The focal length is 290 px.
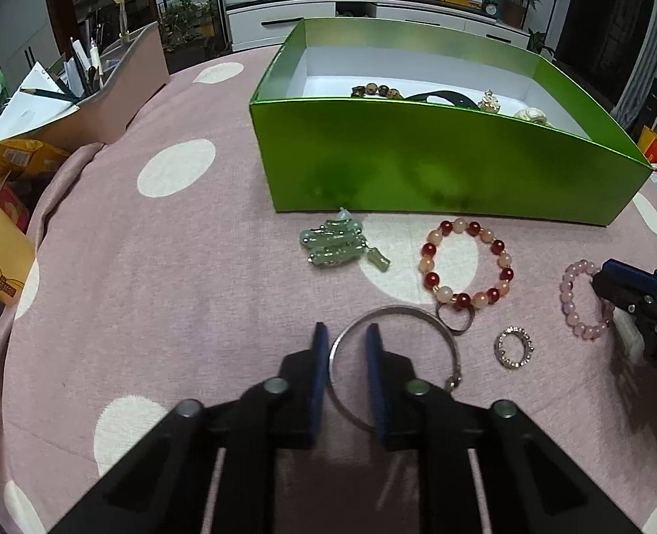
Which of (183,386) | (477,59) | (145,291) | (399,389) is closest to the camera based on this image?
(399,389)

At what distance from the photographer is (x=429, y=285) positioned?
0.139 meters

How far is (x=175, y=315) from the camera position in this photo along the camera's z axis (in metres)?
0.137

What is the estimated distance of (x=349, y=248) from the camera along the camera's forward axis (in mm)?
146

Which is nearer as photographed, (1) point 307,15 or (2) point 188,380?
(2) point 188,380

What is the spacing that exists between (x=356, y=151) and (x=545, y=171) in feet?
0.361

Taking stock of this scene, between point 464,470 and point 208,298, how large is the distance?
136 millimetres

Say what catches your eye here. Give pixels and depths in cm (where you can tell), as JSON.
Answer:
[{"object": "pink dotted tablecloth", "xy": [167, 290], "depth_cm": 14.4}, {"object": "silver bangle", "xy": [397, 309]}]

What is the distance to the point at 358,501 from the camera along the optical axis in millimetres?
91

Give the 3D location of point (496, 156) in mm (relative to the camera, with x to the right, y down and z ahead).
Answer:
(85, -56, 121)

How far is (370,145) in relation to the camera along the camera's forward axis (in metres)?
0.124

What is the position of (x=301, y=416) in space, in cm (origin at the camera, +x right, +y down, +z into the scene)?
(-0.7, 3.9, 6.8)

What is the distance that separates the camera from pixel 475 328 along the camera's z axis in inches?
5.07

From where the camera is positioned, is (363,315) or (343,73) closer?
(363,315)

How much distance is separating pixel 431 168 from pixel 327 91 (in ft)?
0.568

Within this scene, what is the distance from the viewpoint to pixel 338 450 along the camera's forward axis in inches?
4.10

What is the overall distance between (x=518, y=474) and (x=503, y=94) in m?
0.372

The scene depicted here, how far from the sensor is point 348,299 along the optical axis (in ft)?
0.459
